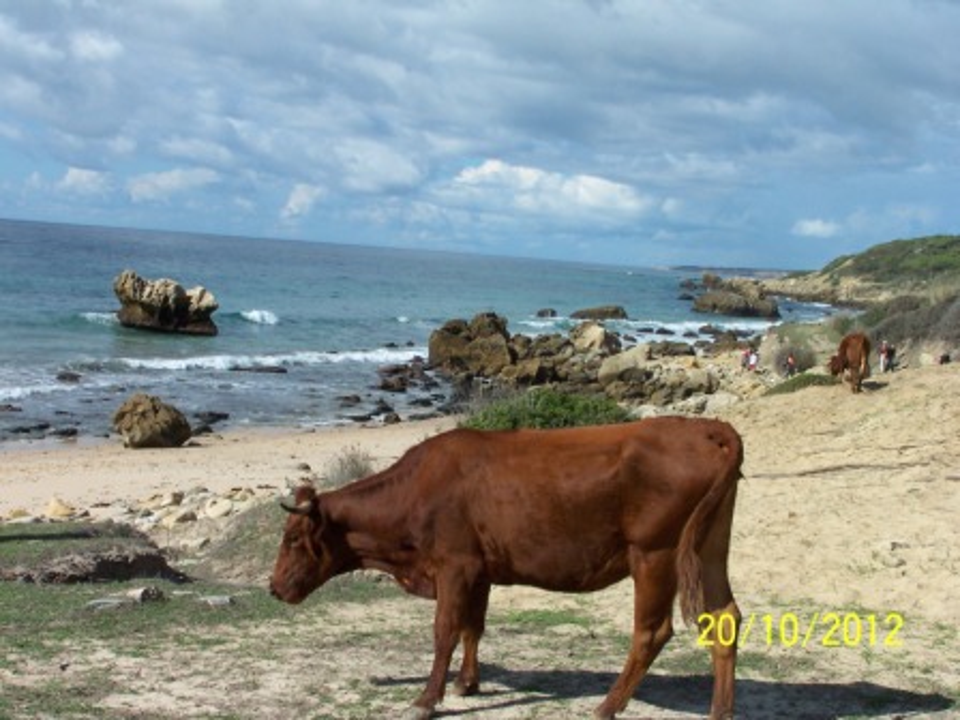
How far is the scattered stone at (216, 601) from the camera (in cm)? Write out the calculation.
Edges: (198, 600), (234, 599)
True size ≈ 30.6 cm
Apparent size = sqrt((234 - 198)^2 + (600 - 599)^2) = 36 px
Focal length ≈ 1160 px
Depth = focal length * true size / apparent size = 1160 * 30.6 / 36 = 986.0 cm
